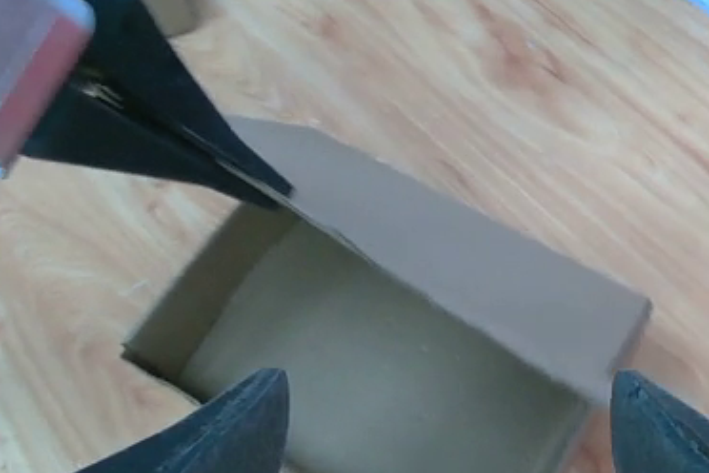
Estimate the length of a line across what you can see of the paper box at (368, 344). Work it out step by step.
True span: about 27.2 cm
Opposite edges: (196, 256), (572, 449)
Span in the image = sqrt((572 - 196)^2 + (449 - 256)^2) = 423 px
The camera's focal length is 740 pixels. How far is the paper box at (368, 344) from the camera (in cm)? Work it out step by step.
Depth = focal length * true span / span in the image = 740 * 27.2 / 423 = 47.6 cm
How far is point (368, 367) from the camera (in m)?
0.496
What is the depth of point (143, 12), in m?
0.199
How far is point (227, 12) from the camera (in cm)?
63.7
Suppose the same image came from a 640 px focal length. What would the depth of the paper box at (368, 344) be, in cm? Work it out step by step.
Depth = focal length * true span / span in the image = 640 * 27.2 / 423 = 41.2 cm
